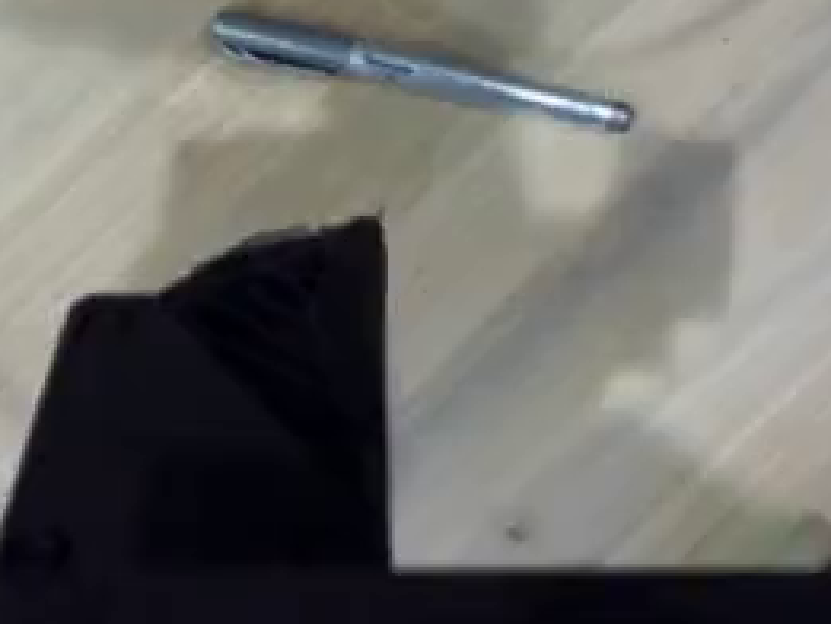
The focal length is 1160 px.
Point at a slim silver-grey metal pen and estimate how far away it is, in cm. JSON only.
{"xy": [425, 74], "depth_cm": 38.3}
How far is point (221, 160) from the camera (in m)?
0.385
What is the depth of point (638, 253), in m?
0.401
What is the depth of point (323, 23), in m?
0.385
